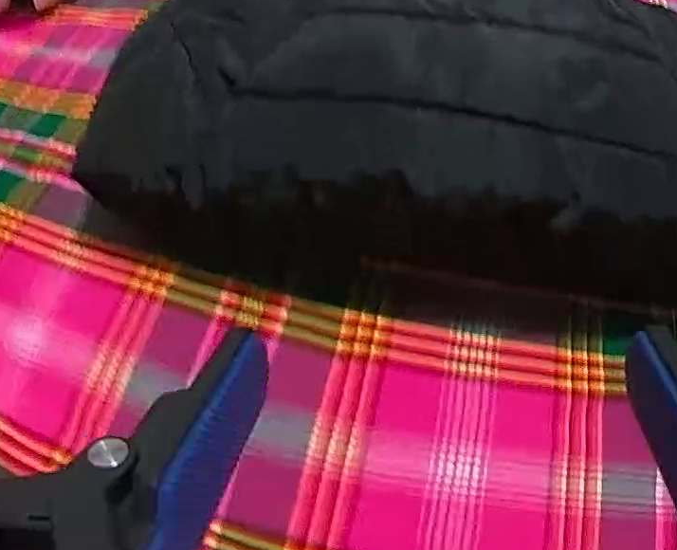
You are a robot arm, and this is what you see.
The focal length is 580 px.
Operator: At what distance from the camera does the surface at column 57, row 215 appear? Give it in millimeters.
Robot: 397
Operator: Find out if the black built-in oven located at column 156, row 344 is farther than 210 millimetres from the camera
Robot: not in view
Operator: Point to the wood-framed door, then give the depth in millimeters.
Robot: not in this picture
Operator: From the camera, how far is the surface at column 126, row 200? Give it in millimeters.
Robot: 348
